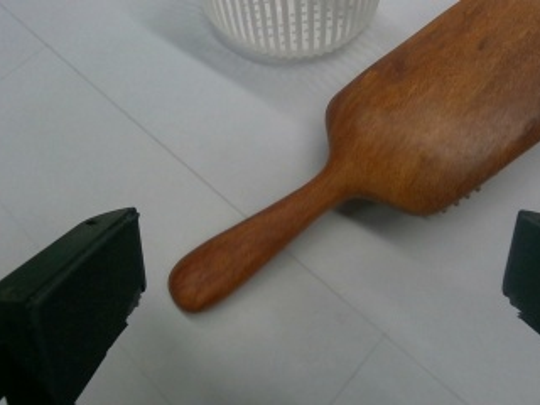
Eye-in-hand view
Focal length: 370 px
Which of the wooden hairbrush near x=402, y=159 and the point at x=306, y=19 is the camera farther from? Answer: the point at x=306, y=19
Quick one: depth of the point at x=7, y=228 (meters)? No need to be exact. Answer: ~0.23 m
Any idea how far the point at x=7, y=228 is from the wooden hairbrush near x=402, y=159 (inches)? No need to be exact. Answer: ~9 in
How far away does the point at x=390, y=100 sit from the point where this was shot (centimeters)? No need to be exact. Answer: ~17 cm
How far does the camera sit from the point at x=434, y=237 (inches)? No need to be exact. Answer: ~7 in
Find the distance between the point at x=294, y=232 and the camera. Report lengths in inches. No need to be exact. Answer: ~7 in
